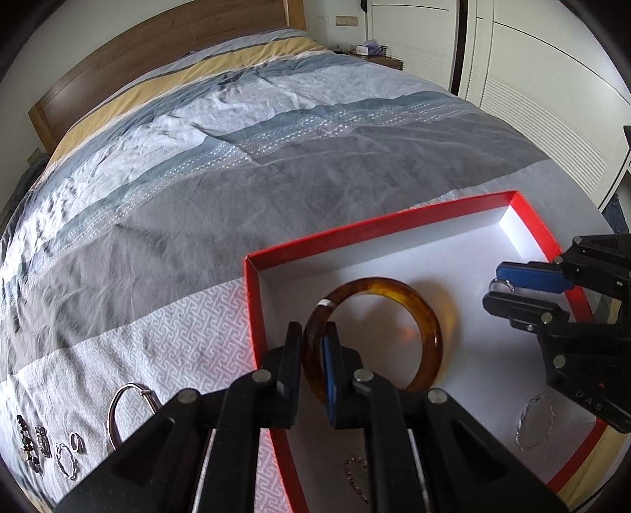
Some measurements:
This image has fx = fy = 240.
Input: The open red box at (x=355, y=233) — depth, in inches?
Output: It's roughly 5 inches from the lens.
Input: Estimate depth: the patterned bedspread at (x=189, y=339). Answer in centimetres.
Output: 14 centimetres or so.
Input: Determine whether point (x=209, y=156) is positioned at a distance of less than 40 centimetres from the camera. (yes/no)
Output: yes
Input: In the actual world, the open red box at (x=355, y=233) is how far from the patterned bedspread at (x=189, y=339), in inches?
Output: Best guess: 5 inches.
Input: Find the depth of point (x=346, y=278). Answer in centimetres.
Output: Close to 14 centimetres.
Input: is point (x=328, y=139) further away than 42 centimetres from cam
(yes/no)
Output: no
